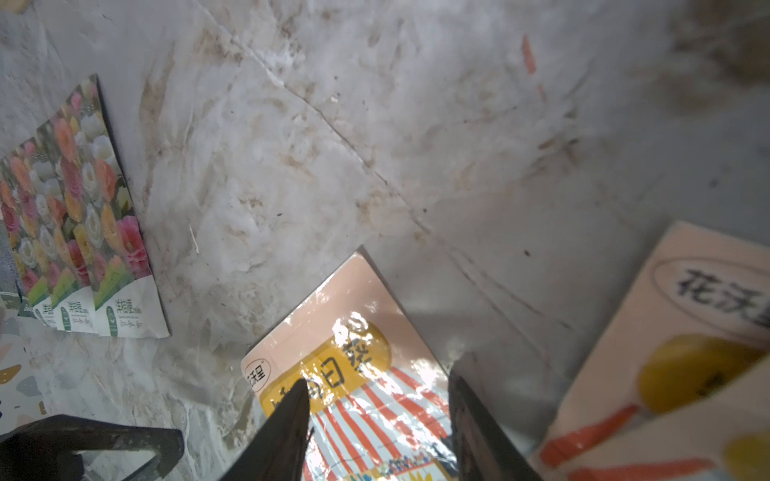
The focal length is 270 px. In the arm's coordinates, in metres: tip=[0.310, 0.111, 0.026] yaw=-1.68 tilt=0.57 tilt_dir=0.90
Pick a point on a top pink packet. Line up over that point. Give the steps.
Top pink packet: pixel (366, 375)
Spot straight below the gripper: (397, 370)
Gap right in the picture ≈ -0.014 m
Gap up in the picture ≈ -0.007 m
Picture right, in the arm's axes = (cos(yaw), sin(yaw)) = (cos(-1.68), sin(-1.68)) = (-0.109, -0.994)
Picture up, in the arm's axes = (-sin(yaw), cos(yaw)) = (0.994, -0.109)
Move = gap right · picture right + gap up · picture up = -0.014 · (-0.109, -0.994) + (-0.007) · (0.994, -0.109) = (-0.005, 0.015) m
New position = tip + move = (0.310, 0.111) + (-0.005, 0.015) = (0.305, 0.126) m
Length of the move = √((-0.005)² + 0.015²) = 0.016 m
Lined up already (within 0.02 m)? 0.016 < 0.02, so yes
